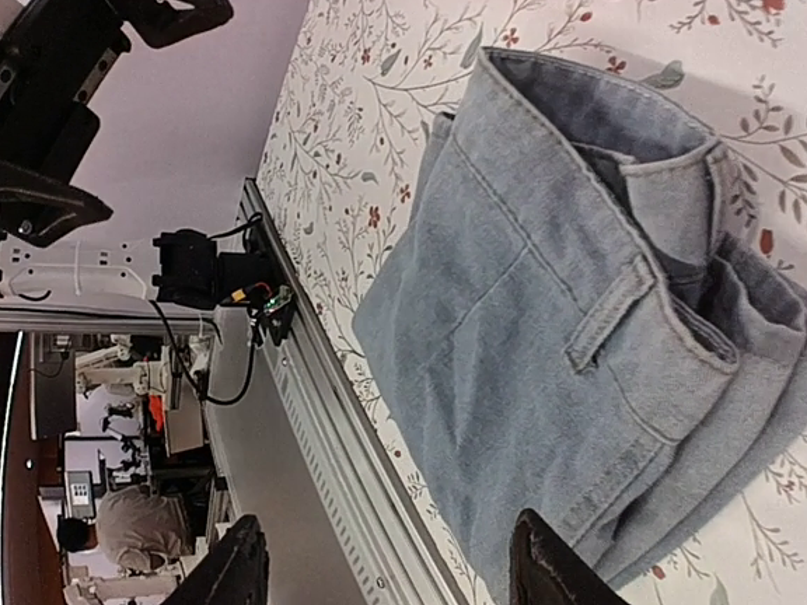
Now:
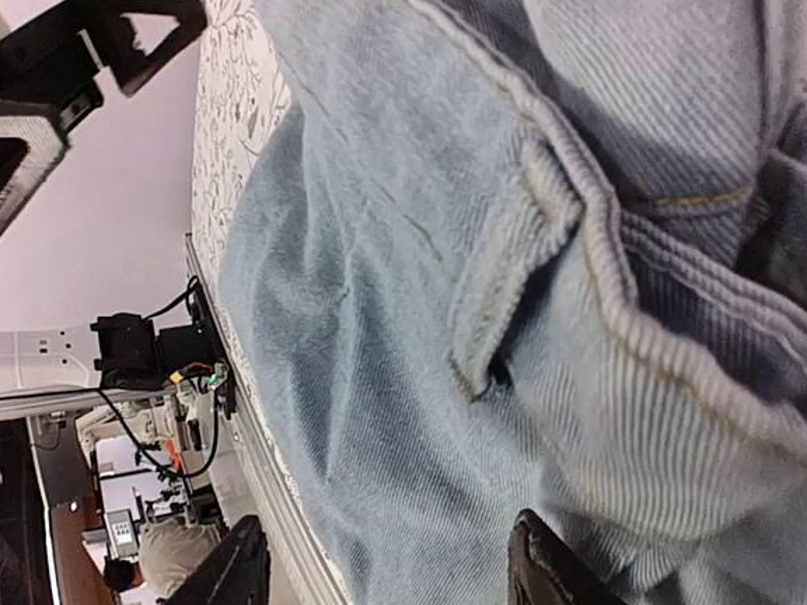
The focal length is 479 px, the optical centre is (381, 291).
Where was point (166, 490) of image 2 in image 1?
[127, 461]
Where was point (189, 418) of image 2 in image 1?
[196, 368]
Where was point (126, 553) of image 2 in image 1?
[81, 515]
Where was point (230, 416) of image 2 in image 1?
[280, 342]
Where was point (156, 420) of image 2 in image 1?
[151, 374]
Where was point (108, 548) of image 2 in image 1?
[63, 507]
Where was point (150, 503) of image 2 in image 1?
[111, 470]
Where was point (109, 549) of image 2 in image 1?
[64, 508]
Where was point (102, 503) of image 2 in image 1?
[64, 462]
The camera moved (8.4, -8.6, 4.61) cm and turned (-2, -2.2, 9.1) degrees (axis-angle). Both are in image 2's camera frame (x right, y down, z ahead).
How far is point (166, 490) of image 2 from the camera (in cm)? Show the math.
In image 1: (127, 461)
Lens distortion: too large to triangulate
Depth ≈ 346.3 cm
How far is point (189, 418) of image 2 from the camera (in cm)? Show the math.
In image 1: (196, 368)
Lens distortion: too large to triangulate
Depth ≈ 100.9 cm
